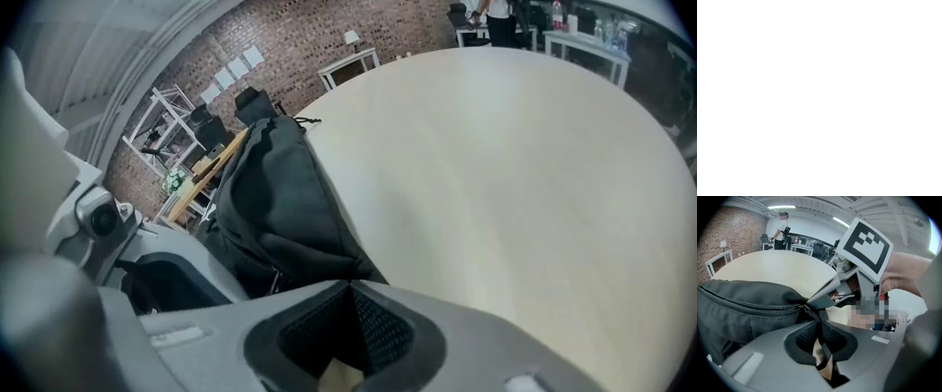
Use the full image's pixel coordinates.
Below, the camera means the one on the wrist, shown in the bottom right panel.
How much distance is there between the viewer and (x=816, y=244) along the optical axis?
207.4cm

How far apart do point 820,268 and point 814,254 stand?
232.6cm

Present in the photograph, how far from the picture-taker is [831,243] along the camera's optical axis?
3.18m

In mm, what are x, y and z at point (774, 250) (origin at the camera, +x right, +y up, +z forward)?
(-549, 508, 500)

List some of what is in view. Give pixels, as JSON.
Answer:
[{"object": "bag", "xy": [742, 311]}, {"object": "black pull strap", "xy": [814, 313]}, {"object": "zipper", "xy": [762, 308]}]

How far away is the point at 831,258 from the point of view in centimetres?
153.3

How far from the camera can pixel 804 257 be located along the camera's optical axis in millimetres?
561

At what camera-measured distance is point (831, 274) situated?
446 millimetres

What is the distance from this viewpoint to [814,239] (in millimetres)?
2965

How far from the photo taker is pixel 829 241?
303.8 cm

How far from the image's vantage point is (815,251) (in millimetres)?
2242

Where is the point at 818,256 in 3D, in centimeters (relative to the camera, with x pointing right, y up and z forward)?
(-3.5, 165.3, 239.6)

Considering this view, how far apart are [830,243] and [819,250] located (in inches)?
72.67
